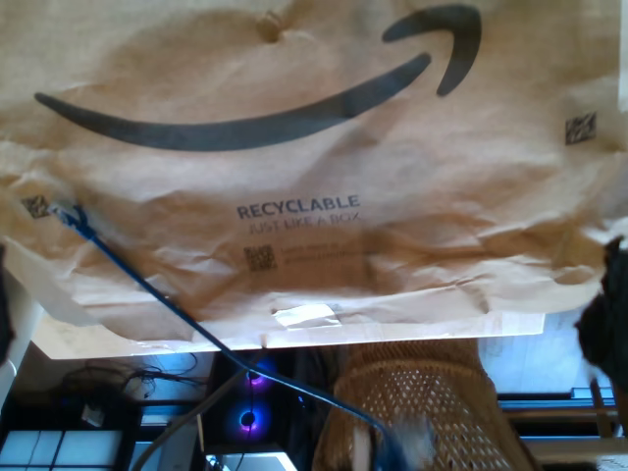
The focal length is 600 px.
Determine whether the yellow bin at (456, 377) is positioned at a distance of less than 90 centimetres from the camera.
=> I don't see any yellow bin in this image.
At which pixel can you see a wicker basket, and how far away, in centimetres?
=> (422, 393), 144 centimetres
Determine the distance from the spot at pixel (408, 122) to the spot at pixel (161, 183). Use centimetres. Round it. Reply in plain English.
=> The spot at pixel (161, 183) lies at a distance from the spot at pixel (408, 122) of about 18 centimetres.
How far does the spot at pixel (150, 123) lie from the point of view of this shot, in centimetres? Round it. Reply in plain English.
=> The spot at pixel (150, 123) lies at roughly 39 centimetres from the camera.
